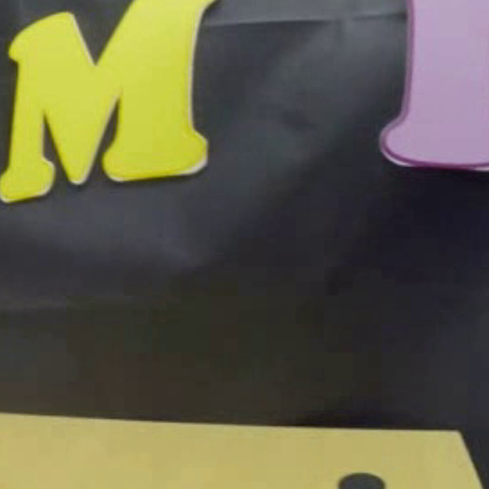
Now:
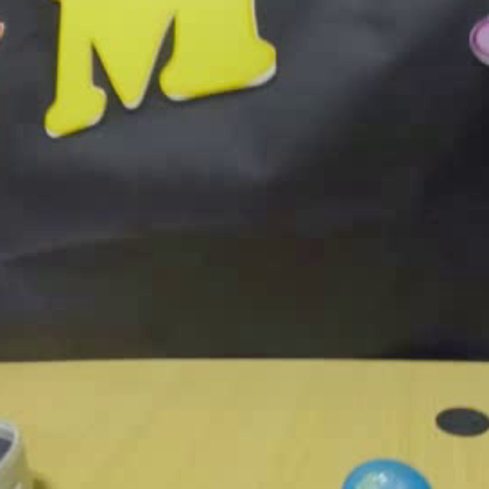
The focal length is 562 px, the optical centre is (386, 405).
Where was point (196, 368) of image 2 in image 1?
[131, 428]
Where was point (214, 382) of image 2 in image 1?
[147, 443]
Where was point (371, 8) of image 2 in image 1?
[297, 102]
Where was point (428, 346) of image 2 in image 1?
[336, 414]
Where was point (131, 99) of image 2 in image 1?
[77, 175]
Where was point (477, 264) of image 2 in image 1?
[380, 343]
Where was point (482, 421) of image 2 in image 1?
[378, 486]
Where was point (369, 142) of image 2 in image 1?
[288, 232]
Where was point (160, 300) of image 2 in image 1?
[99, 364]
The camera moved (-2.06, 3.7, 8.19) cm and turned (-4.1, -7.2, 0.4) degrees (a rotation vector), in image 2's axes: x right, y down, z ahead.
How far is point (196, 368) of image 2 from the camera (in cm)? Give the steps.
In image 1: (131, 428)
Lens distortion: too large to triangulate
Depth by eye: about 65.7 cm
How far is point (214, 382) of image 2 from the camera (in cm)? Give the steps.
In image 1: (147, 443)
Lens distortion: too large to triangulate
Depth by eye: about 61.8 cm
